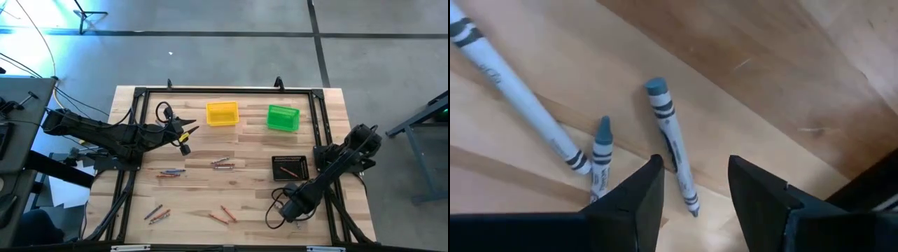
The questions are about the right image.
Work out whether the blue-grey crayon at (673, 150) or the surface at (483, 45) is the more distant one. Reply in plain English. Comparing how far the blue-grey crayon at (673, 150) and the surface at (483, 45) are from the camera, the farther is the blue-grey crayon at (673, 150).
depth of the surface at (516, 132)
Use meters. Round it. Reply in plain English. In this image, the depth of the surface at (516, 132) is roughly 0.10 m.
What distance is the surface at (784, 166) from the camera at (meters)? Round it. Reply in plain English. From the lens, the surface at (784, 166) is about 0.14 m away.
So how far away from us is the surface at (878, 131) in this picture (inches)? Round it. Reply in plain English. The range from the camera to the surface at (878, 131) is 5 in.
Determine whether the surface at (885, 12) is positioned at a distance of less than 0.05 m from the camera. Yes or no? no
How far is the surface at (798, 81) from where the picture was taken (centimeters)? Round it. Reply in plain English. Seen from the camera, the surface at (798, 81) lies at a depth of 11 cm.
